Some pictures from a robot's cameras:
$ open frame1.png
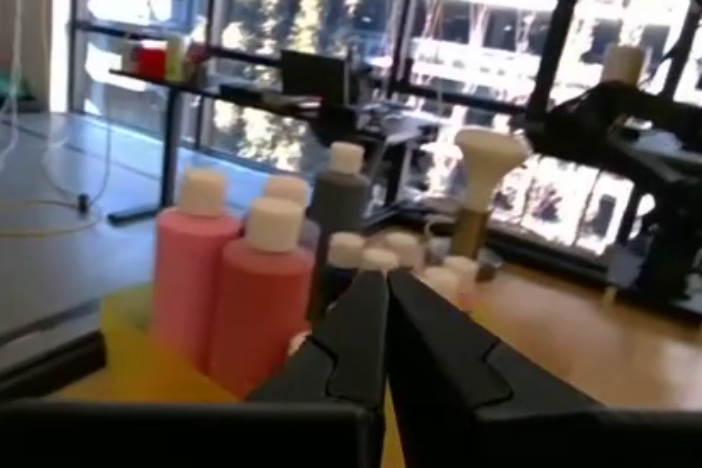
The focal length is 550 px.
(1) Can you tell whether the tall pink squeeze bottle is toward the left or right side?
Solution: left
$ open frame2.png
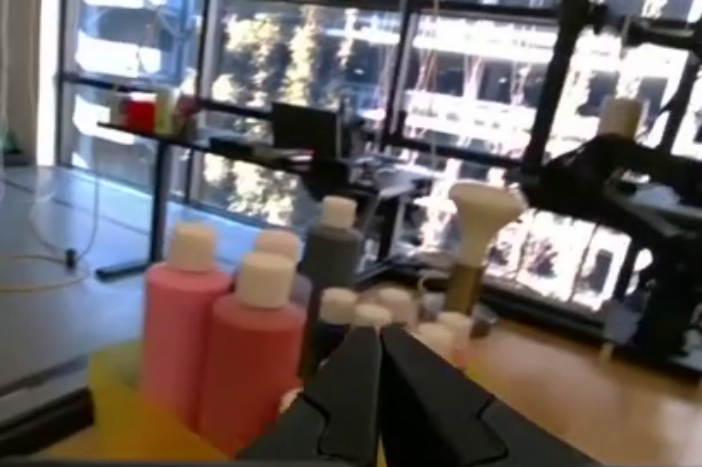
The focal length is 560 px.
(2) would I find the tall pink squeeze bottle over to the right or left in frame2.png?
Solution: left
